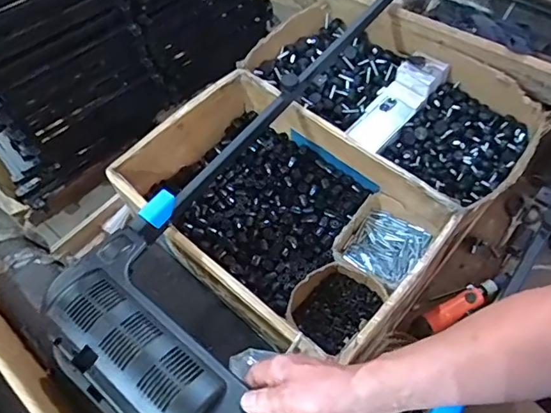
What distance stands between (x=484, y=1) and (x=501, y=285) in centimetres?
58.0

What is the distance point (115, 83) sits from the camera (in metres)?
1.93

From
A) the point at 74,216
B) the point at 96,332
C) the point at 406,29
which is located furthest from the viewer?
the point at 74,216

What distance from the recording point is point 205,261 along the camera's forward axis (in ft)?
2.50

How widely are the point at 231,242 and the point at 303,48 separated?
51.7 centimetres

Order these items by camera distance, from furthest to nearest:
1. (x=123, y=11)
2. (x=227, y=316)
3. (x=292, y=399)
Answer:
(x=123, y=11), (x=227, y=316), (x=292, y=399)

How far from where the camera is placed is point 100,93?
1.92 meters

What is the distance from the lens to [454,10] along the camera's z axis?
1043 mm

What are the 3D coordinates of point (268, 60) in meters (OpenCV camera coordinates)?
(-0.015, -0.334, 1.110)

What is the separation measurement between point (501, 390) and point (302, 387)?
19.5 centimetres

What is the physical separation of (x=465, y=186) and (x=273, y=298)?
1.379 feet

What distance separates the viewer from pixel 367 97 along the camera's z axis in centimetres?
109.3

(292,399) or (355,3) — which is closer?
(292,399)

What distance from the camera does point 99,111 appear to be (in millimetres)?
1765

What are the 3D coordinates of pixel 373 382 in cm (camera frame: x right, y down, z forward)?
(9.7, 17.4, 49.3)

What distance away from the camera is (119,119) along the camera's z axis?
181.8cm

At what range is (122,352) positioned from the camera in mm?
590

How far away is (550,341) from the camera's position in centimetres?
44.7

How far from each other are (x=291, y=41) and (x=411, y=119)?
341mm

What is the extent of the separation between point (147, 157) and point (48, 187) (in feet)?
3.28

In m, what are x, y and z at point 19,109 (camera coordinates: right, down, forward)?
(-0.952, -0.363, 1.848)

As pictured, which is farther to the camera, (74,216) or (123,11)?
(74,216)

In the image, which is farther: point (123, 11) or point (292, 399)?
point (123, 11)
